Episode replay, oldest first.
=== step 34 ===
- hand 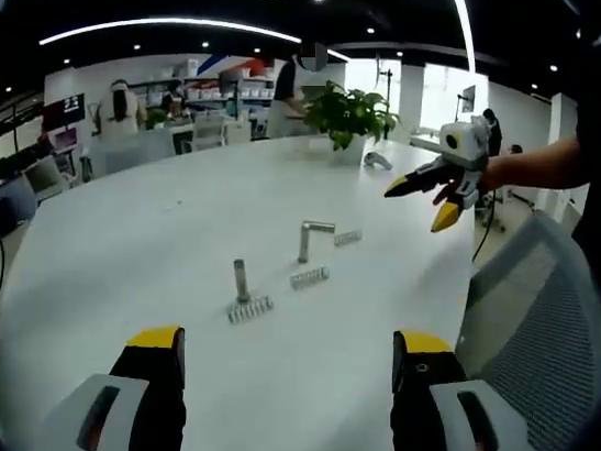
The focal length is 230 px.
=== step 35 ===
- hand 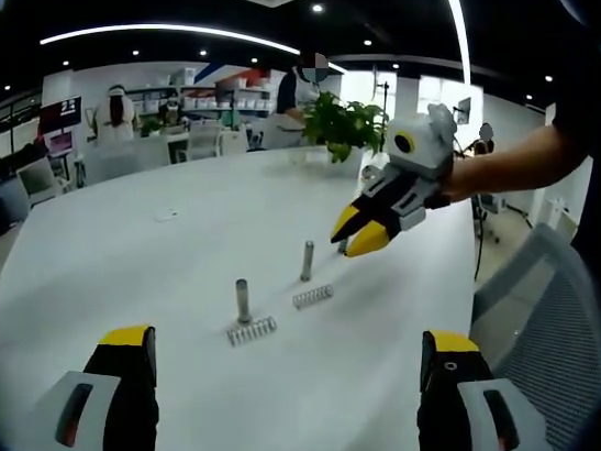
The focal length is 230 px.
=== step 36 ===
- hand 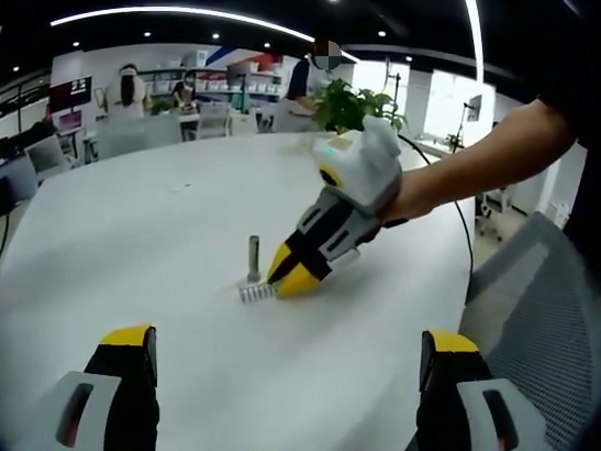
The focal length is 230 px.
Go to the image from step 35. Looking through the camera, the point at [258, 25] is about 330.2 centimetres away.
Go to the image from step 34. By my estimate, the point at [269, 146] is 114.3 centimetres from the camera.
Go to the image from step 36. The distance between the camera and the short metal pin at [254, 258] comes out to 25.4 centimetres.
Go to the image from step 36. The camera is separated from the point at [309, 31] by 389.9 centimetres.
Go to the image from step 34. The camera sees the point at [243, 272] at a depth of 23.9 centimetres.
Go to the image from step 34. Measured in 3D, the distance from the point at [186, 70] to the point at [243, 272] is 521.9 centimetres.
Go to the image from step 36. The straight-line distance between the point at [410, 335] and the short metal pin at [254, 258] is 19.5 centimetres.
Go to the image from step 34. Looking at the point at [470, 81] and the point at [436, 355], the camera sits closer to the point at [436, 355].
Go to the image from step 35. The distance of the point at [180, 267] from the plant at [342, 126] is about 72.6 centimetres.
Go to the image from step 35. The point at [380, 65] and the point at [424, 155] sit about 593.0 centimetres from each other.
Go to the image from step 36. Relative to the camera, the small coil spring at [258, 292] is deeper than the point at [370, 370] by 7.6 centimetres.
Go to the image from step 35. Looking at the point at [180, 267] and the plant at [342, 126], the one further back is the plant at [342, 126].
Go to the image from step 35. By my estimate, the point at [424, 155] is 21.3 centimetres from the camera.
